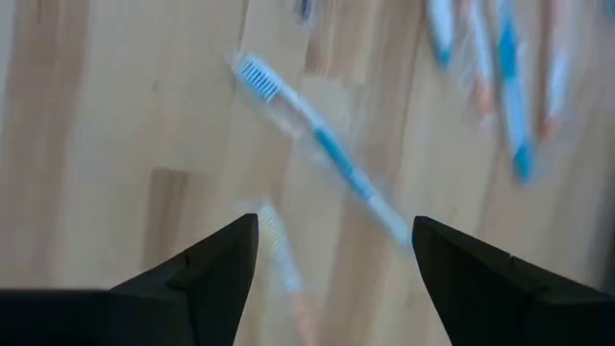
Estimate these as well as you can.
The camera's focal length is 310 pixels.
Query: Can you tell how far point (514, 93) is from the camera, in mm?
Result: Roughly 235 mm.
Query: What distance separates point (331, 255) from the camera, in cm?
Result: Roughly 22.6 cm from the viewpoint.
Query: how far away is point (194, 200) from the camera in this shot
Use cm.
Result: 20.8 cm.
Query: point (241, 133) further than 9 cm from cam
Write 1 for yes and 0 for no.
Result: 1
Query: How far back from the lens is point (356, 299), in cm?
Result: Close to 23.2 cm.
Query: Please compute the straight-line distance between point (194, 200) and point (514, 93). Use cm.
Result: Around 24.7 cm.
